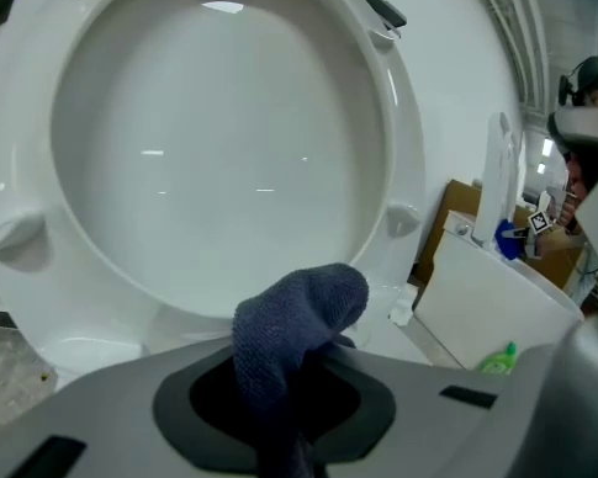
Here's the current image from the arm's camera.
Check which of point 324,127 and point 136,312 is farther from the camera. Point 324,127.
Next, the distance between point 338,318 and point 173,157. 150 mm.
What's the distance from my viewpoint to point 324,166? 168 mm.
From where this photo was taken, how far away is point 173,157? 109 mm.
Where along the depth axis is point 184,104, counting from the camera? 102 mm.
